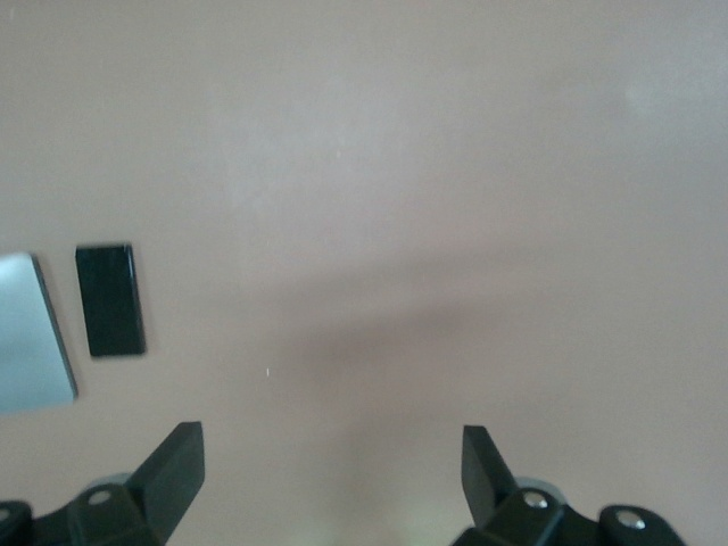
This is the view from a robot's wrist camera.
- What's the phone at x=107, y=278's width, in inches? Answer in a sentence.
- The width across the phone at x=107, y=278 works out to 3.0 in.
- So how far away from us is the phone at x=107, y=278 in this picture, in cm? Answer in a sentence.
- In camera coordinates, the phone at x=107, y=278 has a depth of 58.9 cm.
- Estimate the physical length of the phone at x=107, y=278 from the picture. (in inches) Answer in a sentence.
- Lengthwise, the phone at x=107, y=278 comes in at around 6.0 in.
